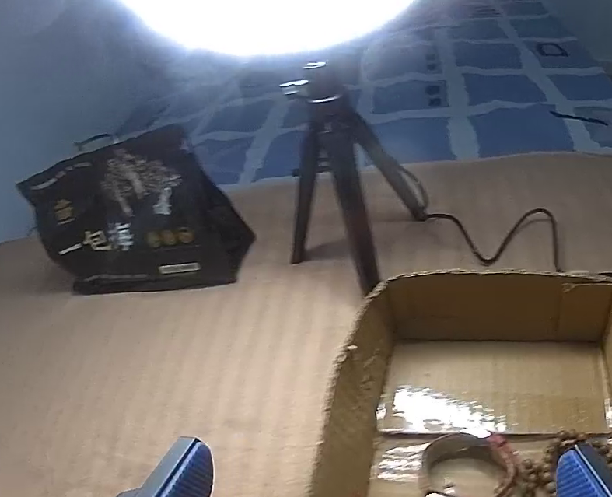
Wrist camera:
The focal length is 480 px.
| range to pixel (302, 232) | 43.9 cm. |
| additional distance pixel (190, 426) beyond pixel (472, 278) | 4.9 cm. |
| closest between pixel (594, 7) and pixel (145, 386) | Pixel (145, 386). |
| pixel (256, 285) camera range | 45.0 cm. |
| depth at pixel (494, 228) | 41.7 cm. |
